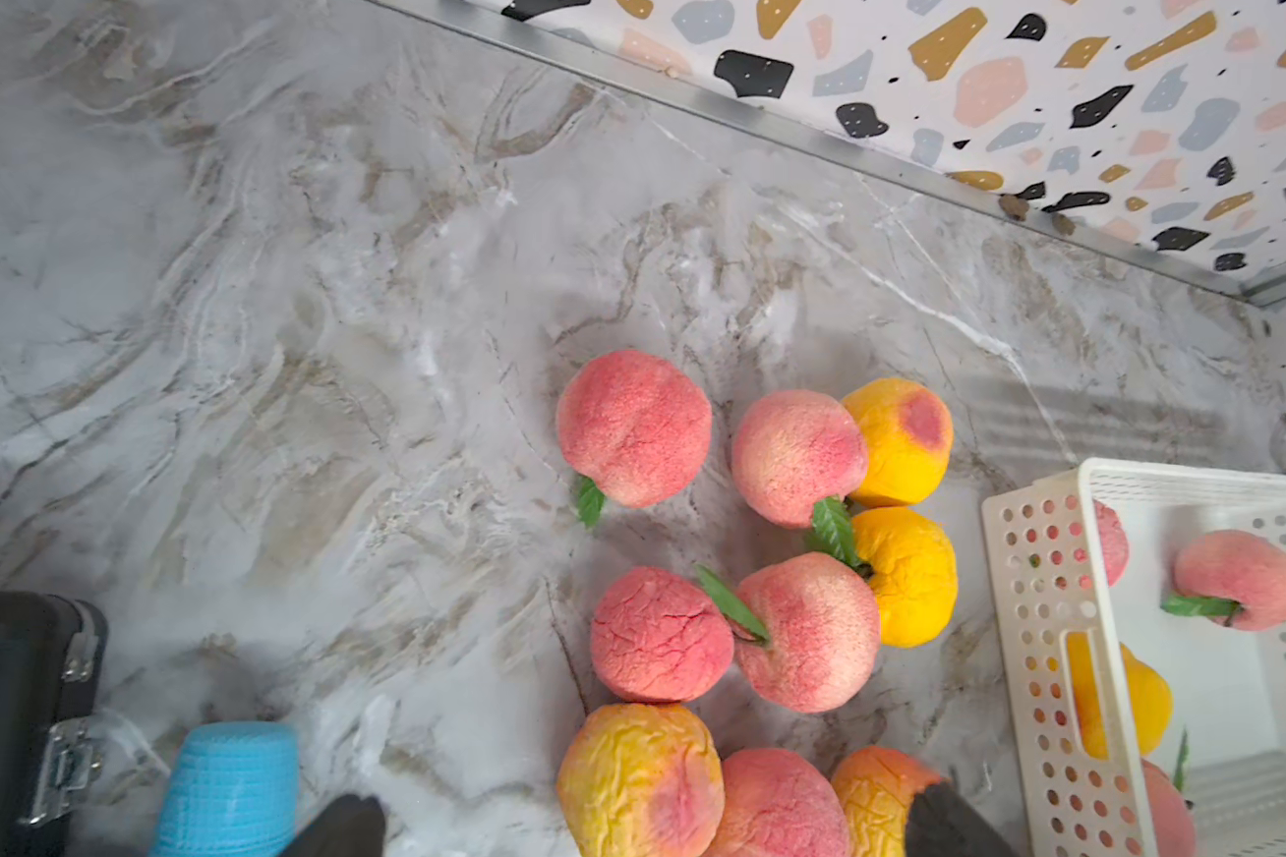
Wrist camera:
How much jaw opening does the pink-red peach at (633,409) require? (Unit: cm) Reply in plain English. It's about 7.1 centimeters across.
